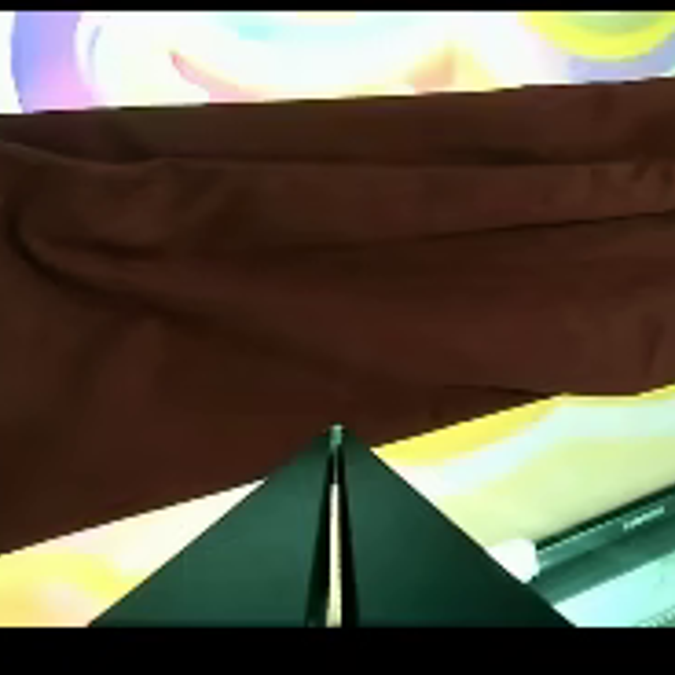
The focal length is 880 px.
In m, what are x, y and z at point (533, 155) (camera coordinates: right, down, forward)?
(0.087, -0.081, 0.391)

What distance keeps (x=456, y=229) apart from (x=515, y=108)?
0.190 ft

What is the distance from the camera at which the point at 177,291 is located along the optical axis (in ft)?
1.145

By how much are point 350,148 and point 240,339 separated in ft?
0.298

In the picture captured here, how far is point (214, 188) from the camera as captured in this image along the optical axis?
340 millimetres

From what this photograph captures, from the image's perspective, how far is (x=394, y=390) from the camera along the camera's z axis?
400 millimetres

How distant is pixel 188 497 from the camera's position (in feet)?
1.242

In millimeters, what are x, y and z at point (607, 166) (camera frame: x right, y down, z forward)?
(123, -78, 403)

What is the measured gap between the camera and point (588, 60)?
15.45 inches

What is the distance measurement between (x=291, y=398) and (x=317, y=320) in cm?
3.7

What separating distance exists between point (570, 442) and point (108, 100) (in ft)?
0.928

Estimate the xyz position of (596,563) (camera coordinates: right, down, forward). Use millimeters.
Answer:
(141, 124, 484)

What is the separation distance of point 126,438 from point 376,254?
13.0cm

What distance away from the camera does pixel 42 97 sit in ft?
1.039

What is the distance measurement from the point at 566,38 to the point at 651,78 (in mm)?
49

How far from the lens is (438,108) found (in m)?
0.371

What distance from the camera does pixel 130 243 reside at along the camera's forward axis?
1.099 feet

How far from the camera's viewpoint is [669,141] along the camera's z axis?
415 millimetres
